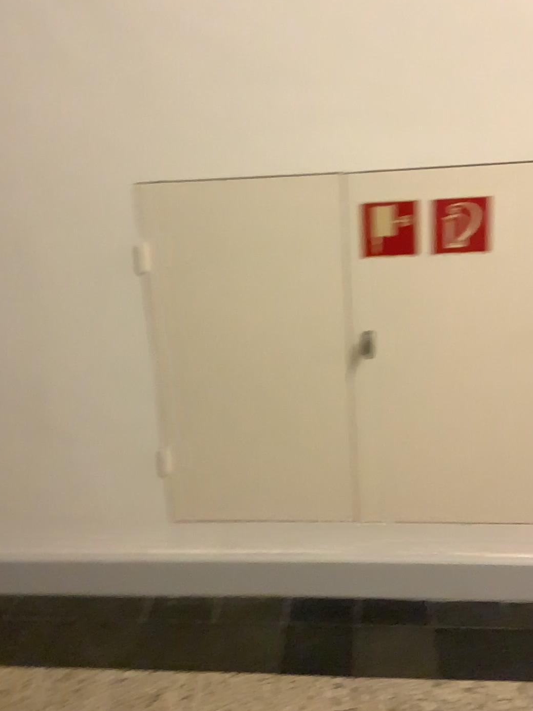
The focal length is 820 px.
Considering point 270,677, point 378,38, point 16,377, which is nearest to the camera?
point 378,38

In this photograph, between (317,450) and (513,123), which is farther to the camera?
(317,450)

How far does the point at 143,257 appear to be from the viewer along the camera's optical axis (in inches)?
84.4

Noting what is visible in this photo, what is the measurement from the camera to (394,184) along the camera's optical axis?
2.04 meters

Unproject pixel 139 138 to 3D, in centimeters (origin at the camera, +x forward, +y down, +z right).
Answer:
(205, -55, -32)

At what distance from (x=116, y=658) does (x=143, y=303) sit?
0.94 meters

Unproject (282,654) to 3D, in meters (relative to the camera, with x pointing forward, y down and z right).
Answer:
(2.20, 0.78, 0.04)

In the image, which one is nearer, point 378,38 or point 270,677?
point 378,38

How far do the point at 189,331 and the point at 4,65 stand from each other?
32.0 inches

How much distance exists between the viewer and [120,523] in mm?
2417

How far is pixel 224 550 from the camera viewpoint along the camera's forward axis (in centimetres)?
240

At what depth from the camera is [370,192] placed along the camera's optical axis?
2047mm

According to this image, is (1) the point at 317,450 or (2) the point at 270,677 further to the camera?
(1) the point at 317,450

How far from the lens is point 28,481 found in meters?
2.39

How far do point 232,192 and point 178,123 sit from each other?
217mm

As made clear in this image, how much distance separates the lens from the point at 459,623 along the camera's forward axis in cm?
227

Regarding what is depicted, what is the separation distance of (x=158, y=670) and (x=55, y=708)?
0.27 m

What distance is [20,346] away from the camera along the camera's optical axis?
88.8 inches

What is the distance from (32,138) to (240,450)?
3.26ft

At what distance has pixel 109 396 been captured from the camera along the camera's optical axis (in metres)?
2.28

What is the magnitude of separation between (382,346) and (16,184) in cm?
104

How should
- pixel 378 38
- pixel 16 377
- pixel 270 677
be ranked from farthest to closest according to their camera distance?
pixel 16 377 → pixel 270 677 → pixel 378 38

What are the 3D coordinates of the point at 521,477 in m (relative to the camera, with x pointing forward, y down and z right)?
(2.27, 0.33, 0.70)
